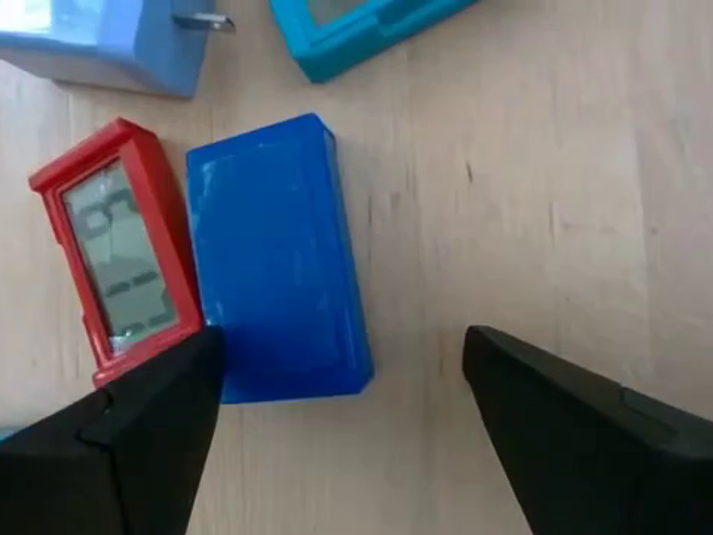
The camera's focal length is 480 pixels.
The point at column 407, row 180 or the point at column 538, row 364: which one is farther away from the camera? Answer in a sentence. Between the point at column 407, row 180 and the point at column 538, row 364, the one lying at greater depth is the point at column 407, row 180.
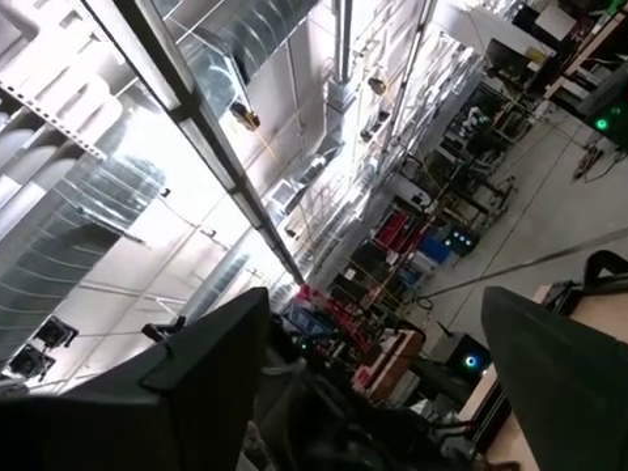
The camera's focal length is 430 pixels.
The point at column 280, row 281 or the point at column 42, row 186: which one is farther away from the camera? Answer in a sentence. Between the point at column 280, row 281 and the point at column 42, row 186, the one lying at greater depth is the point at column 280, row 281.
